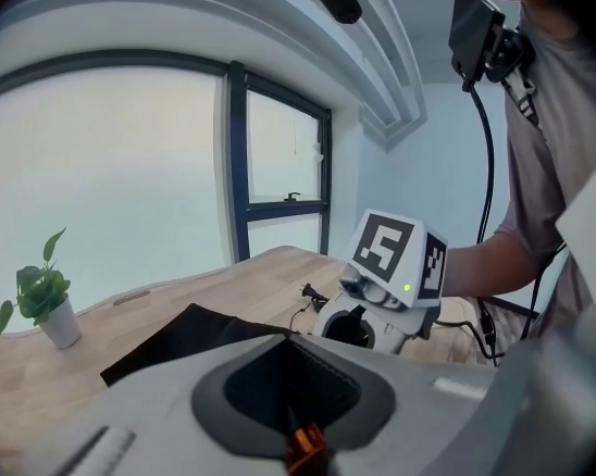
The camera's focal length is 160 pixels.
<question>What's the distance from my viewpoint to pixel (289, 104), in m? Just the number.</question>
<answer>1.002</answer>
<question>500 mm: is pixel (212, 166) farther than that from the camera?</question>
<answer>yes</answer>
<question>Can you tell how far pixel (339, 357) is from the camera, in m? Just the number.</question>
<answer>0.070</answer>
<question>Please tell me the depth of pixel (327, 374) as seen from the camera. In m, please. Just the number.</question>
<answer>0.065</answer>
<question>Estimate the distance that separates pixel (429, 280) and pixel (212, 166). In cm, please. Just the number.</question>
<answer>95.8</answer>
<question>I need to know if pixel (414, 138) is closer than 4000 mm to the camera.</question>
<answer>yes</answer>
